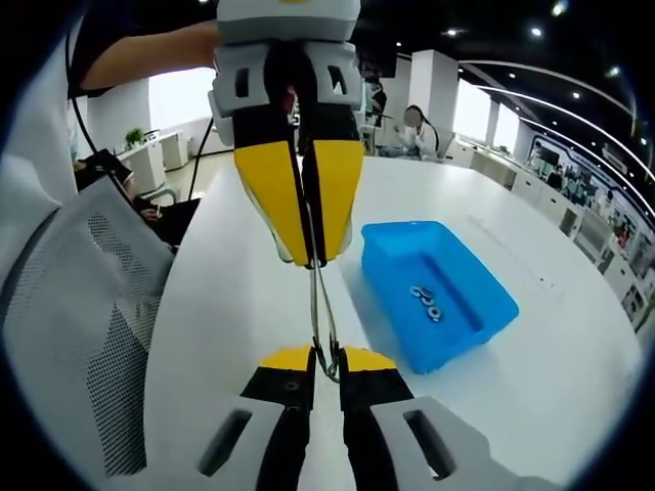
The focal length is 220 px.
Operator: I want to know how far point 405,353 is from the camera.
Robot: 17.5 cm
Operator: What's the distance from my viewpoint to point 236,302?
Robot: 20.9 cm
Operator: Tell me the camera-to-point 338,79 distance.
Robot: 8.3 cm
